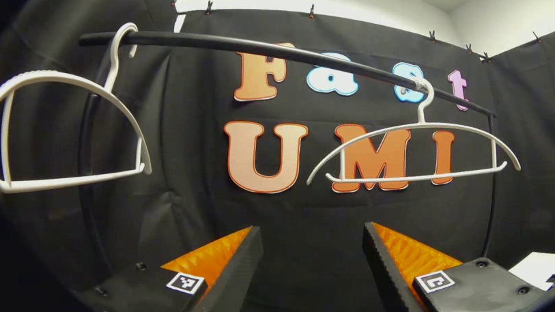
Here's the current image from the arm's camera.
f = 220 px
What's the camera depth reading for the black rail @ 258,47? 21.3 cm
Which object, the point at 470,14 or the point at 356,38, has more distance to the camera? The point at 470,14
what is distance of the point at 330,222 to the camera 81.9 cm
From the black rail @ 258,47, how far is the point at 330,222? 78.4 cm
Which of the point at 127,169 and the point at 205,147 is the camera farther from? The point at 205,147
The point at 466,210 is how far from the camera? 74.6 cm
How far away does the point at 259,61 sit from the point where this was shot? 87.6 cm
